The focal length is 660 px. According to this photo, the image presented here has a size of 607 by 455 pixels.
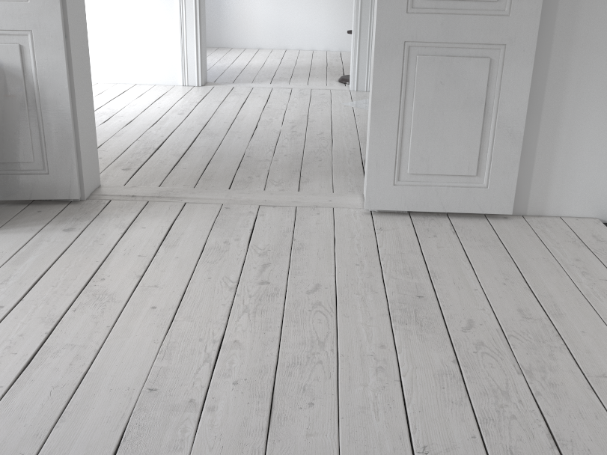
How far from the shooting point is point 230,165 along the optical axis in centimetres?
368

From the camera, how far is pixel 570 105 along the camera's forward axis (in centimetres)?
286

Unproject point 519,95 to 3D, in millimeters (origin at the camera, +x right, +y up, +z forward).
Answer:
(915, 559, 2785)

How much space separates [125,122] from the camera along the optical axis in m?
4.55

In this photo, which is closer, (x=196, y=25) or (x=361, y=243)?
(x=361, y=243)

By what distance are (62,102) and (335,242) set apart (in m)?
1.33

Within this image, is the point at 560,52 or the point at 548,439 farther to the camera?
the point at 560,52

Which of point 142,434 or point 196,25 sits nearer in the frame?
point 142,434

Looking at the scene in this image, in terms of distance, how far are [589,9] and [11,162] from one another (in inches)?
101

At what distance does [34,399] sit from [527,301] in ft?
5.15

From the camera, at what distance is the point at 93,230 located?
276 cm

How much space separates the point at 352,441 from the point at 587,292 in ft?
3.92

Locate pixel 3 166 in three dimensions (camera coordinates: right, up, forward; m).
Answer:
(-1.33, 0.27, 2.95)

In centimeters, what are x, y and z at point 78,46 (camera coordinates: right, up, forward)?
(-100, 80, 292)

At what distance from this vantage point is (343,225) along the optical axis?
288 centimetres

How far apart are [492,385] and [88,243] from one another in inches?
64.4

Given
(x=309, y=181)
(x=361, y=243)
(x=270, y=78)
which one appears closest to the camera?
(x=361, y=243)

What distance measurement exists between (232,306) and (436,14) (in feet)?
4.75

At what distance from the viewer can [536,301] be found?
2.28m

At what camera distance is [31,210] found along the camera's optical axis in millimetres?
2960

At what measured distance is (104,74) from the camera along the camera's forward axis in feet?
19.4

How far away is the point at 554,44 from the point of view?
109 inches

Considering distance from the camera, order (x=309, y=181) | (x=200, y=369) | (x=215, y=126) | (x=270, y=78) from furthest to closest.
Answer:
(x=270, y=78)
(x=215, y=126)
(x=309, y=181)
(x=200, y=369)
